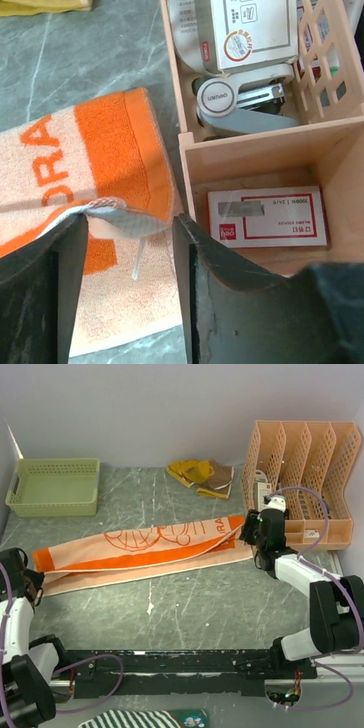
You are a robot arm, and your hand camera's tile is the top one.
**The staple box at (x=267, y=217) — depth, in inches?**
around 8.3 in

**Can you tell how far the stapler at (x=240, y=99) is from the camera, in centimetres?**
around 22.2 cm

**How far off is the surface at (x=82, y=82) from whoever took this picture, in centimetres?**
around 26.1 cm

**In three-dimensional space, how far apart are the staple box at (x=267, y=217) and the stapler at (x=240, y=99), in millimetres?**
around 79 mm

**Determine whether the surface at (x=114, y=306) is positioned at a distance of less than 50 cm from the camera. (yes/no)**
yes

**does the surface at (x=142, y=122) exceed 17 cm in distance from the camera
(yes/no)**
yes

